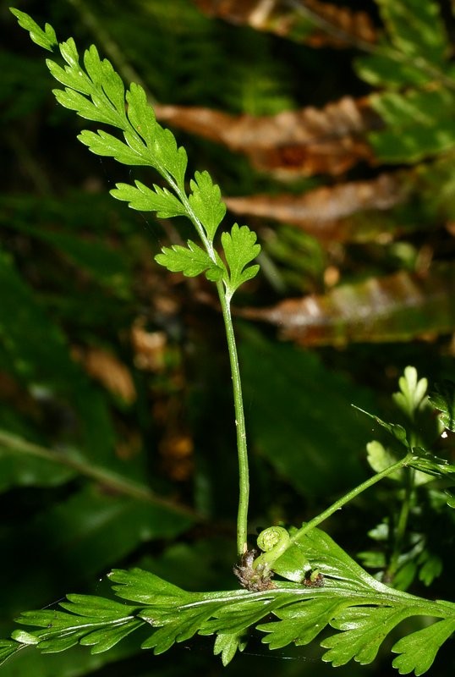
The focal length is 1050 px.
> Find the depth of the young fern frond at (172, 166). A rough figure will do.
6 inches
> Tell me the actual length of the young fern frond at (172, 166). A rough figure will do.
3 inches
